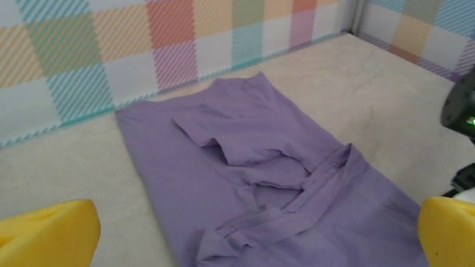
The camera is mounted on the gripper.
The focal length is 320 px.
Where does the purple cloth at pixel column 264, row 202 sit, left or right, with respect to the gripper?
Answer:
right
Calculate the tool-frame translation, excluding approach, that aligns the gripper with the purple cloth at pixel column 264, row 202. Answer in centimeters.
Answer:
right 1.2, then down 23.7
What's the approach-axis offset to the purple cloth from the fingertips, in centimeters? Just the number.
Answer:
24.6
